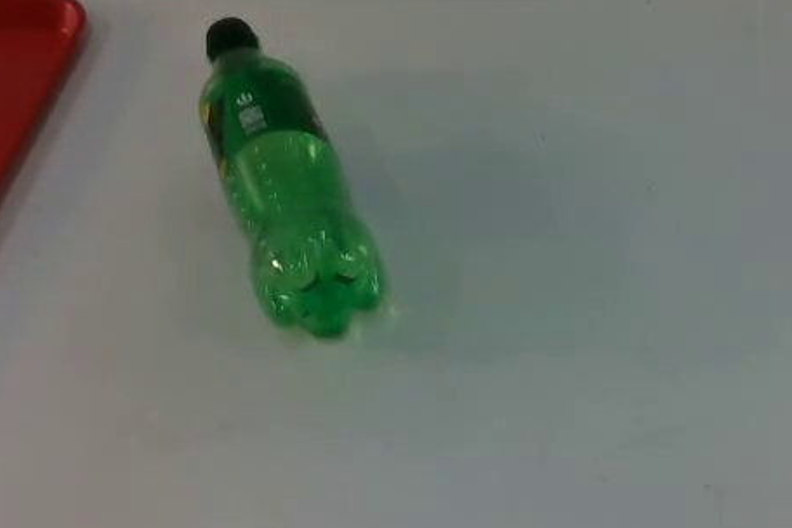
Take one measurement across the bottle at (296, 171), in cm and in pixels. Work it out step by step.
Physical span ≈ 5.9 cm
Edge pixels: (226, 194), (337, 159)
Span in pixels = √((337 − 226)² + (194 − 159)²) = 116 px
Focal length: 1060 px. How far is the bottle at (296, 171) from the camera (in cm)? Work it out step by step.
Depth = focal length × physical span / span in pixels = 1060 × 5.9 / 116 = 53.9 cm
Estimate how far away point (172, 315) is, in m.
0.543
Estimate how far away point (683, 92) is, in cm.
64.7
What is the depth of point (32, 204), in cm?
60.1
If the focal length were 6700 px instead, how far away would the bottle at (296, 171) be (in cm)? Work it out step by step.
Depth = focal length × physical span / span in pixels = 6700 × 5.9 / 116 = 340.8 cm
